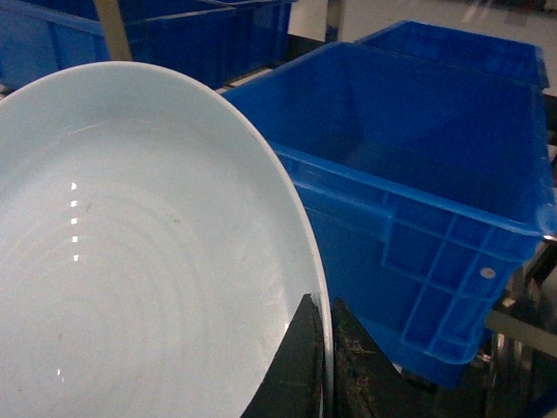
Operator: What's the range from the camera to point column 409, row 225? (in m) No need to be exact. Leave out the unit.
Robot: 0.30
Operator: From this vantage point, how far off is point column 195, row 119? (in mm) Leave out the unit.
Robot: 121
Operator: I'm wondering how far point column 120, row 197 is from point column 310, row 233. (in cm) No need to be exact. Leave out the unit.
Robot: 8
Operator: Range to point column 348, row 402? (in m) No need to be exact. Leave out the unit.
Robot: 0.07
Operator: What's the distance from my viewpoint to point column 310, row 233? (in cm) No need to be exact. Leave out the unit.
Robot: 9
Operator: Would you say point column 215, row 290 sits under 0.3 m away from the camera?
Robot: Yes
